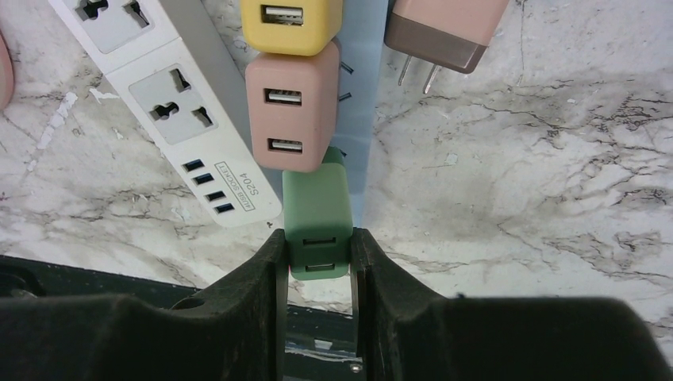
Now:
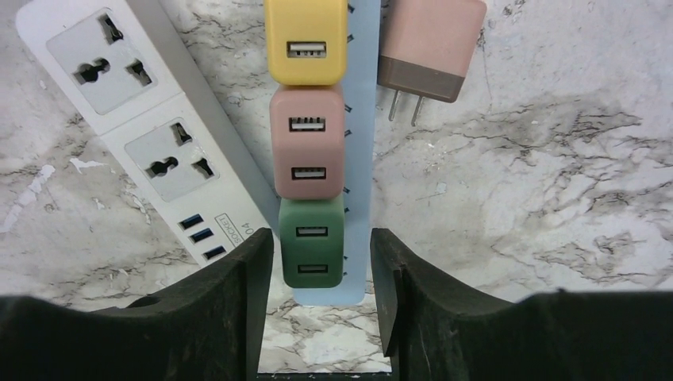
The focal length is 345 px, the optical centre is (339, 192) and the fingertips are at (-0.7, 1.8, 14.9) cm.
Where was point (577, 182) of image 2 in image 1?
[609, 173]
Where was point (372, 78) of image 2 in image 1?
[378, 38]
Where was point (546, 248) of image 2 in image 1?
[558, 234]
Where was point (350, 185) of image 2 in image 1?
[347, 149]
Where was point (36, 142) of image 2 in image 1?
[59, 69]
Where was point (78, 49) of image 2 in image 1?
out of view
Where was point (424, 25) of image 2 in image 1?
out of view
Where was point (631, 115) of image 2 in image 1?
out of view
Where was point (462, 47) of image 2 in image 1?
[488, 9]
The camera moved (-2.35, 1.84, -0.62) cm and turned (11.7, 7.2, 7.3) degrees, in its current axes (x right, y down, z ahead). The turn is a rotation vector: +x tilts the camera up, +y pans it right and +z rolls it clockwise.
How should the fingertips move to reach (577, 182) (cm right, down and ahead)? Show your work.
Same point in image 1: (609, 173)
Lens distortion: small
Corrected for the turn = (609, 173) rotated by (-11.7, -7.2, -7.3) degrees = (545, 213)
Parallax in x = 545 - 577 = -32 px
Pixels from centre = 545 - 339 = 206 px
Depth = (focal length · move right - pixels from centre · move ahead) / parallax = (345 · (-2.35) - 206 · (-0.62)) / (-32) = (-810.75 - (-127.72)) / (-32) = -683.03 / (-32) = 21.3 cm
Right of the camera ≈ 14.9 cm
Down from the camera ≈ -0.6 cm
From the fingertips = (right, down, depth) - fingertips = (14.9, -0.6, 21.3) - (-0.7, 1.8, 14.9) = (15.6, -2.4, 6.4) cm
Would closing now pinch that exact spot? no
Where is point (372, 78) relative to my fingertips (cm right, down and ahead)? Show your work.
Same point in image 1: (378, 38)
Lens distortion: small
Corrected for the turn = (378, 38) rotated by (-11.7, -7.2, -7.3) degrees = (319, 116)
Parallax in x = 319 - 372 = -53 px
Pixels from centre = 319 - 339 = -20 px
Depth = (focal length · move right - pixels from centre · move ahead) / parallax = (345 · (-2.35) - (-20) · (-0.62)) / (-53) = (-810.75 - 12.4) / (-53) = -823.15 / (-53) = 15.5 cm
Right of the camera = (x - centre x) · depth / focal length = (372 - 339) · 15.5 / 345 = 1.5 cm
Down from the camera = (y - centre y) · depth / focal length = (78 - 192) · 15.5 / 345 = -5.1 cm
From the fingertips = (right, down, depth) - fingertips = (1.5, -5.1, 15.5) - (-0.7, 1.8, 14.9) = (2.2, -6.9, 0.6) cm
Would closing now pinch that exact spot? no
